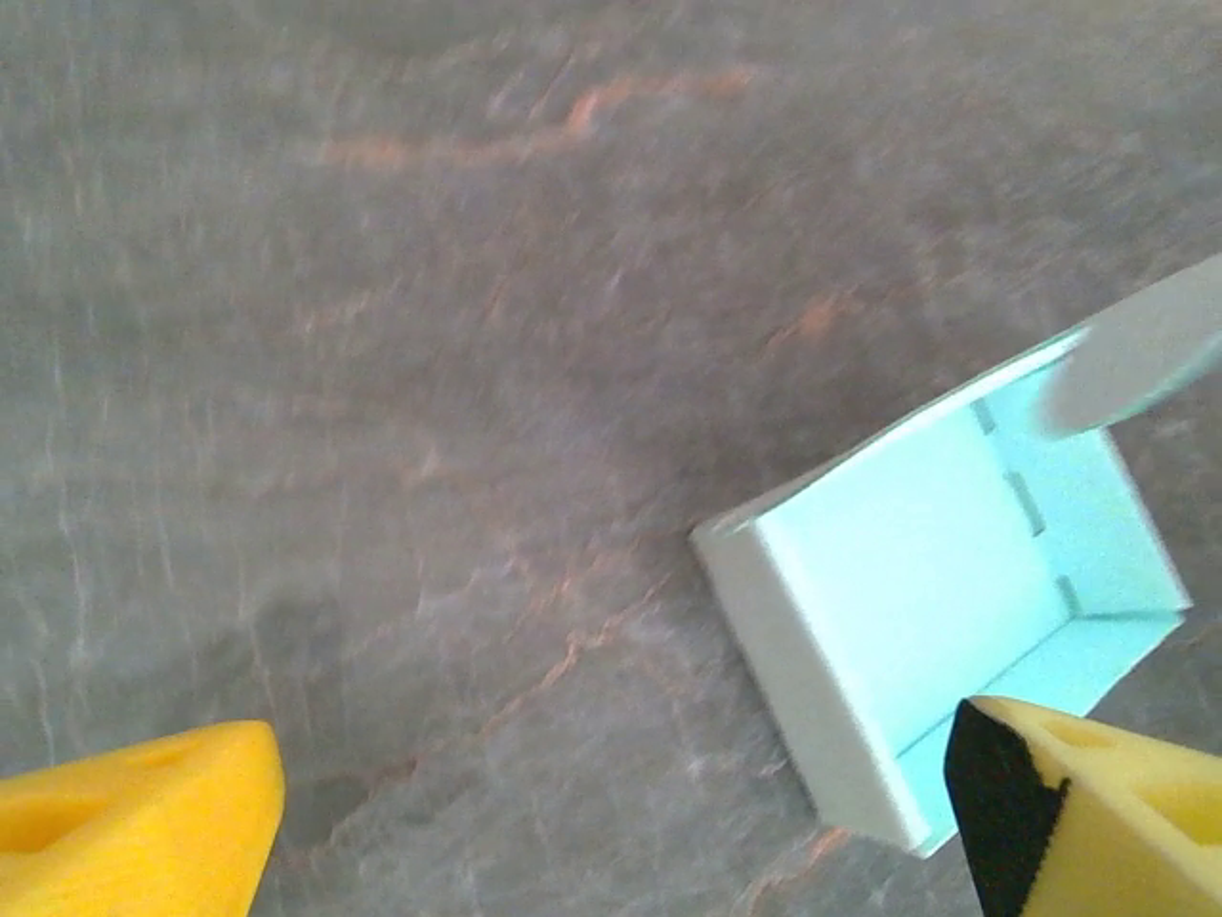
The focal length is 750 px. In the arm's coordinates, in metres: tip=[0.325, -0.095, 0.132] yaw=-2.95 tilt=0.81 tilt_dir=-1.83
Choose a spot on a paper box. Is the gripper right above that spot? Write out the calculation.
Paper box: pixel (969, 554)
Spot straight below the gripper: (426, 695)
Gap right in the image: about 0.201 m
Gap up in the image: about 0.045 m
Image right, in the arm's axes = (cos(yaw), sin(yaw)) = (cos(-2.95), sin(-2.95)) = (-0.982, -0.190)
Image up, in the arm's axes = (-sin(yaw), cos(yaw)) = (0.190, -0.982)
Move = gap right * image right + gap up * image up = 0.201 * (-0.982, -0.190) + 0.045 * (0.190, -0.982) = (-0.189, -0.082) m
New position = tip + move = (0.325, -0.095) + (-0.189, -0.082) = (0.136, -0.177) m
Distance to move = sqrt((-0.189)^2 + (-0.082)^2) = 0.206 m
Lined up (within 0.02 m)? 0.206 >= 0.02, so no
